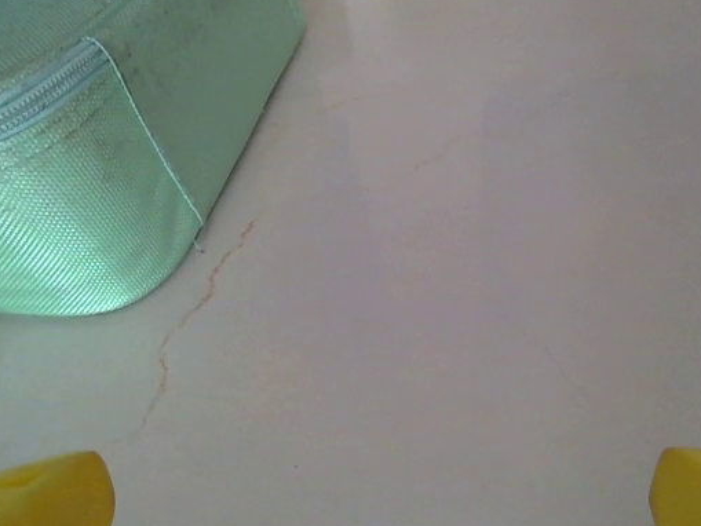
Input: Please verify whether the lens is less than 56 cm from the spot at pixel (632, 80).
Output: yes
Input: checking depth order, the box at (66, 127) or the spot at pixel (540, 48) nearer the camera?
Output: The box at (66, 127) sits closer.
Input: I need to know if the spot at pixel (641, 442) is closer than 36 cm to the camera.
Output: yes
